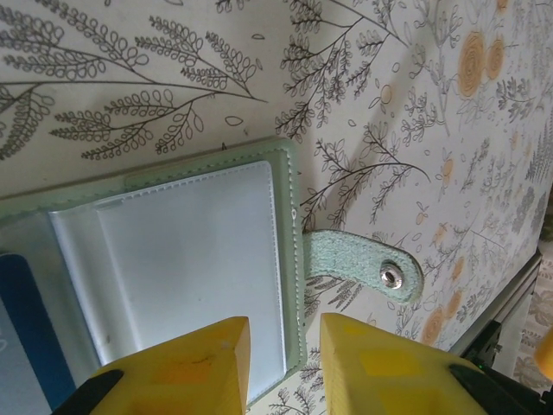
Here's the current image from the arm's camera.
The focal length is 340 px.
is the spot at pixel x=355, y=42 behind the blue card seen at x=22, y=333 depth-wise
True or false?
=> True
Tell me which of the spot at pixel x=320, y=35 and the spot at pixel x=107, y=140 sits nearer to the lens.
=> The spot at pixel x=107, y=140.
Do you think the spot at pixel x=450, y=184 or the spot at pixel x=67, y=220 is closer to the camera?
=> The spot at pixel x=67, y=220 is closer.
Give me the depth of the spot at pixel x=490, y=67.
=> About 0.234 m.
